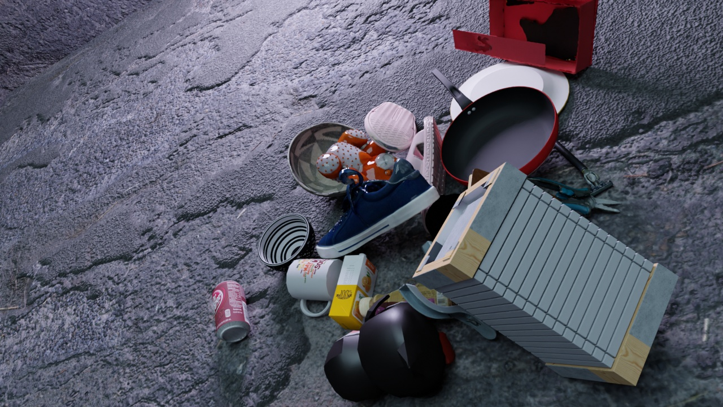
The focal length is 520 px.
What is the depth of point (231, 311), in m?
0.989
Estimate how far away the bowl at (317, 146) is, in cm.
110.0
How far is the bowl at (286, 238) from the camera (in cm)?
104.0
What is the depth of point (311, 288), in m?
0.915
